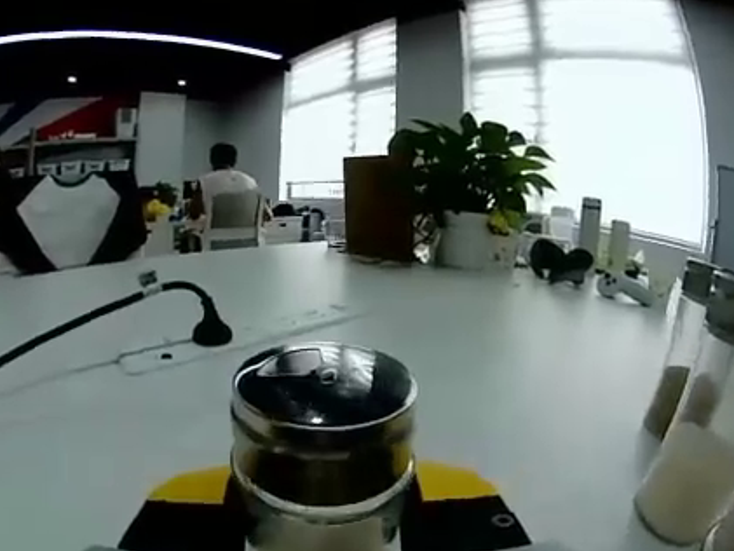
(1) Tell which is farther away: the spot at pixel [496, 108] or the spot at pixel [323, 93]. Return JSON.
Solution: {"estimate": "spot at pixel [323, 93]"}
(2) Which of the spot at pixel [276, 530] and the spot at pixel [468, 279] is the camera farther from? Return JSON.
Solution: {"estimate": "spot at pixel [468, 279]"}
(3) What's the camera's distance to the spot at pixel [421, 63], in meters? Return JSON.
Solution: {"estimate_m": 2.59}
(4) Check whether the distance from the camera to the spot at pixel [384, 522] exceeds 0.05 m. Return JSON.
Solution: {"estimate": true}
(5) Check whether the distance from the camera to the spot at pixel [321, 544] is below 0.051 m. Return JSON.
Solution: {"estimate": false}
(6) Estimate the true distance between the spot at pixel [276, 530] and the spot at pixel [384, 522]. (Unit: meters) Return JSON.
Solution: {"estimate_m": 0.03}
